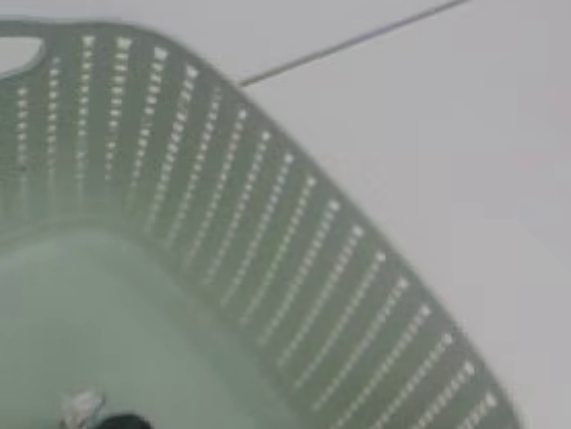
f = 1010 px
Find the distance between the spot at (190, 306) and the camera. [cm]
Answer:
38.3
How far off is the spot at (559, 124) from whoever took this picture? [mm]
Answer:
498
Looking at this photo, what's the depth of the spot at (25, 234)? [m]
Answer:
0.381
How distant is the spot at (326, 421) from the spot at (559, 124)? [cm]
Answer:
22.2
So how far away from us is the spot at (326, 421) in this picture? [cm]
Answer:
35.5
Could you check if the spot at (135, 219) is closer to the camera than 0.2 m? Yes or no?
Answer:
No
